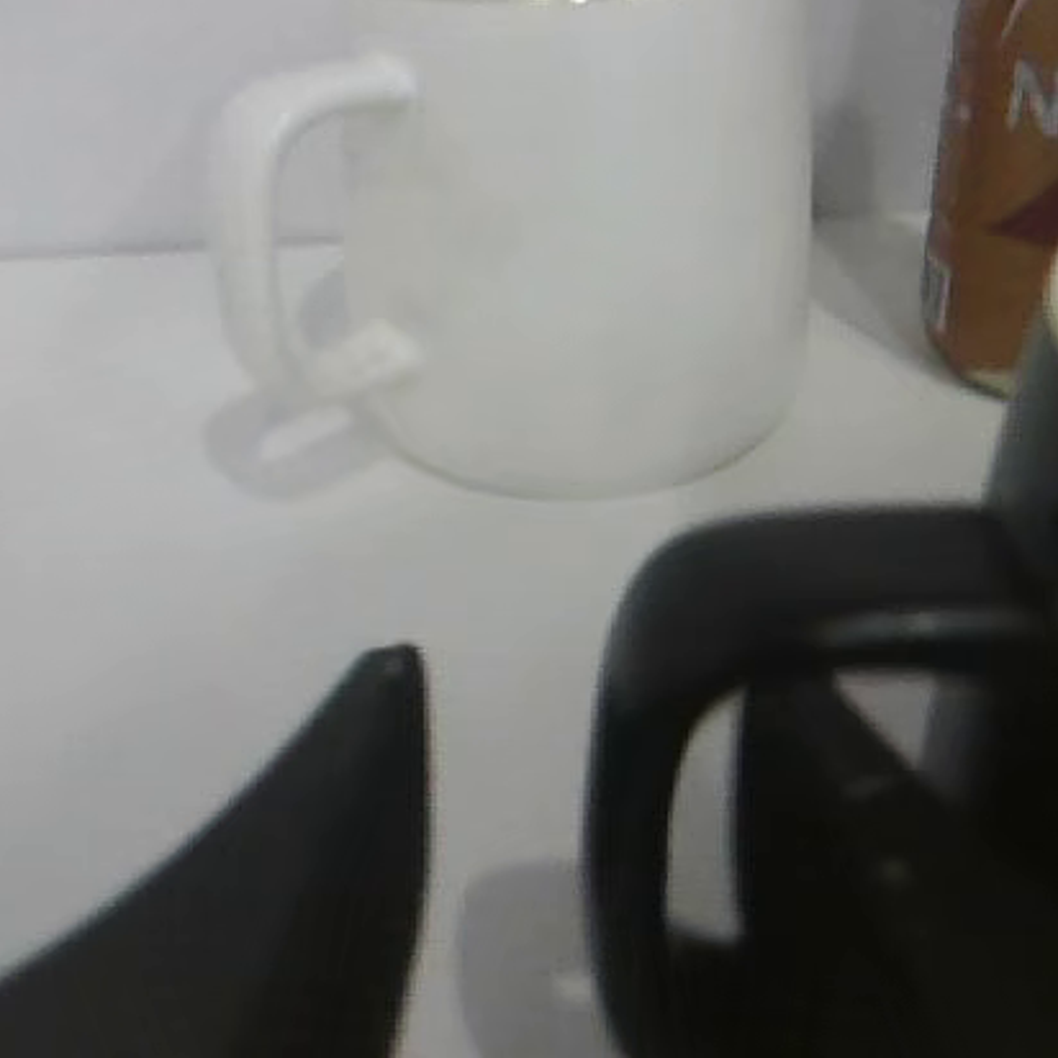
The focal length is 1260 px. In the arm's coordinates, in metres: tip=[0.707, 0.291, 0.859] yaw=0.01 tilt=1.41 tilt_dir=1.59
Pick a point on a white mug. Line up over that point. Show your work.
White mug: pixel (563, 186)
Going straight down, the gripper lands at: (574, 994)
Error right in the picture ≈ -0.001 m
Error up in the picture ≈ 0.102 m
Picture right, in the arm's axes = (cos(yaw), sin(yaw)) = (cos(0.01), sin(0.01)) = (1.000, 0.010)
Picture up, in the arm's axes = (-sin(yaw), cos(yaw)) = (-0.010, 1.000)
Move = error right * picture right + error up * picture up = -0.001 * (1.000, 0.010) + 0.102 * (-0.010, 1.000) = (-0.002, 0.102) m
Goal = tip + move = (0.707, 0.291) + (-0.002, 0.102) = (0.705, 0.393) m
Length of the move = sqrt((-0.002)^2 + 0.102^2) = 0.102 m
Lined up before moving (within 0.02 m)? 0.102 >= 0.02, so no
